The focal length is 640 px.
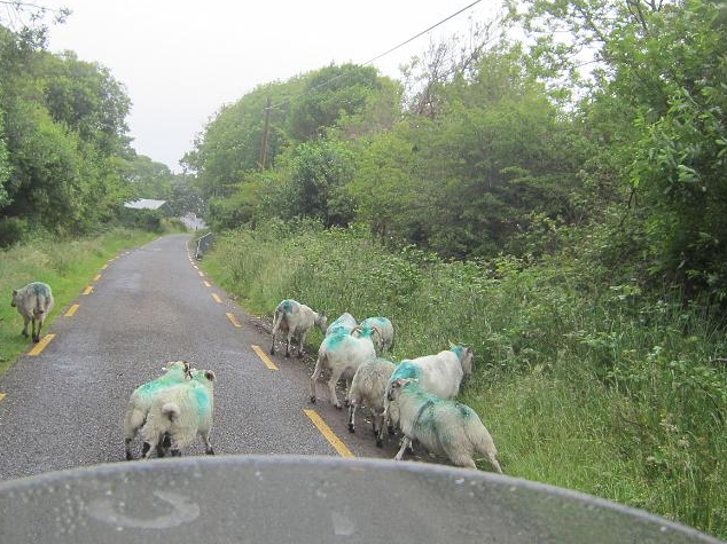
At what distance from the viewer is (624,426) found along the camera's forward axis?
5495 millimetres

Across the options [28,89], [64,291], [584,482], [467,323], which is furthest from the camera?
[28,89]

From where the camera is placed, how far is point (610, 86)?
11023mm

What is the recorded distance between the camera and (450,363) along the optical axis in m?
7.34

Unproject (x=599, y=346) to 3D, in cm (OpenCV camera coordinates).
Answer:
(244, 78, 692)

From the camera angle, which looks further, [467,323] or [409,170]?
[409,170]

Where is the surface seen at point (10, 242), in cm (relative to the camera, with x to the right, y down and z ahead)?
(-1555, -131, 2669)

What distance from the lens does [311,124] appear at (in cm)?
4727

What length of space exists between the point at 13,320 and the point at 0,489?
447 inches

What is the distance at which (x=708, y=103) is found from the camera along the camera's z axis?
7.22 meters

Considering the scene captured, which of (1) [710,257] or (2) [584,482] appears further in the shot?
(1) [710,257]

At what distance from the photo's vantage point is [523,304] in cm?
893

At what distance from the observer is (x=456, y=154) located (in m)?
15.9

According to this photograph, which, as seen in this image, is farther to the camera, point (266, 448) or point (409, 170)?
point (409, 170)

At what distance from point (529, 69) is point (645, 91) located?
34.1 feet

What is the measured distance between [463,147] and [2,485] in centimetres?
1516

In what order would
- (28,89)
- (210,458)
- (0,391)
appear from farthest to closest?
(28,89), (0,391), (210,458)

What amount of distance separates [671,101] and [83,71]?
4973 centimetres

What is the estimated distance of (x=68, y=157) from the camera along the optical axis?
97.6 feet

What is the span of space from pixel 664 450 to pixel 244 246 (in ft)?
70.7

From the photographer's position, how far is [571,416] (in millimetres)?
6053

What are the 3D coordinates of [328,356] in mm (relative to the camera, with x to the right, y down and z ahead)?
(-459, 1070, 8023)

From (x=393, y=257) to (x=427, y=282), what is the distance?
2.69 metres
